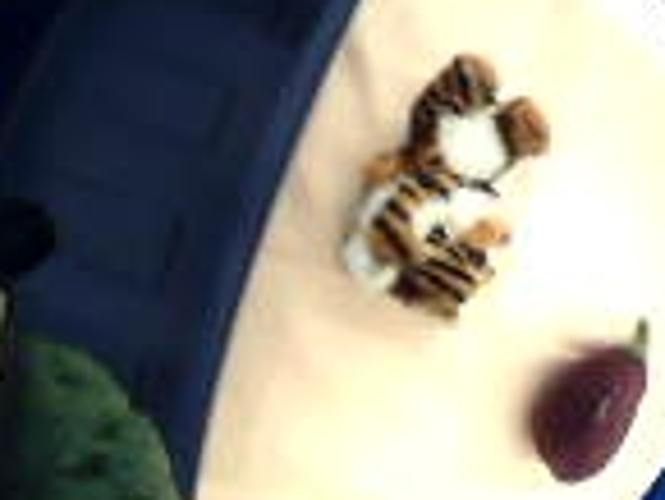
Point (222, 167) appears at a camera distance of 21.8 cm.
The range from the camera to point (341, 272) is 25.7 cm.
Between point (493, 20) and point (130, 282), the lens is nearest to point (130, 282).
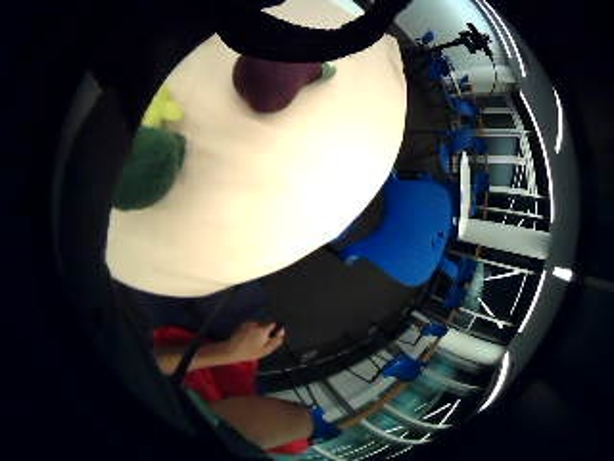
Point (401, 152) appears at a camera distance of 138.7 cm.
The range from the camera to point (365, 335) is 162.2 cm.
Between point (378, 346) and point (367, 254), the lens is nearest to point (367, 254).
